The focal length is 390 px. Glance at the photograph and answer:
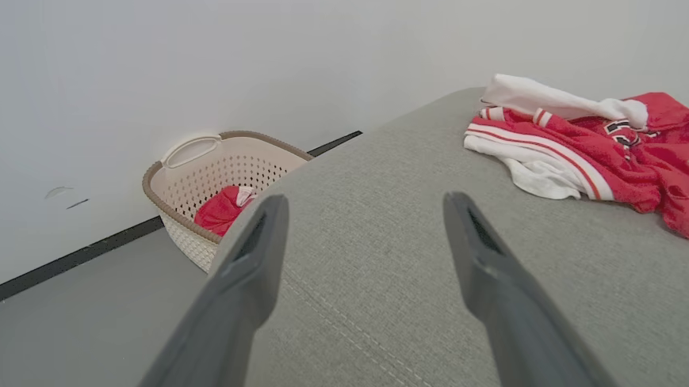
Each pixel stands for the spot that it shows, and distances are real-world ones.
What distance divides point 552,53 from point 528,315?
709 mm

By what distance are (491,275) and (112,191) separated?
776 millimetres

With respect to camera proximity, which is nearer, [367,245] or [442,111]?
[367,245]

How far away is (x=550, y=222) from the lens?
0.32m

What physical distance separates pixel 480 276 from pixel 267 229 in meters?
0.05

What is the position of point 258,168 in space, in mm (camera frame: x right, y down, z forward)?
(-183, -55, 841)

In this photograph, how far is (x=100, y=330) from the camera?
2.116 ft

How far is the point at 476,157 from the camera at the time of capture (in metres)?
0.40

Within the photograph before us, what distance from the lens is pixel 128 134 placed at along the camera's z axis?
0.67 metres

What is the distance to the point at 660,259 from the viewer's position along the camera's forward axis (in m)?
0.29

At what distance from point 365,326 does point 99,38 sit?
0.56m

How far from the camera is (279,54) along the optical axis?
31.13 inches

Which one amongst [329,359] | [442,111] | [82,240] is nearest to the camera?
[329,359]

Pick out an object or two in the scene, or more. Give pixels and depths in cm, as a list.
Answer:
- basket (197, 178): 79.7 cm
- garment (593, 150): 33.7 cm

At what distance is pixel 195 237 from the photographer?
2.030 ft

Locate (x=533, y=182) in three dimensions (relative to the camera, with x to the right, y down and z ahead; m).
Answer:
(0.170, -0.009, 0.344)

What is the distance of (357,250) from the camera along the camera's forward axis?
11.93 inches

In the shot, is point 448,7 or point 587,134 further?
point 448,7
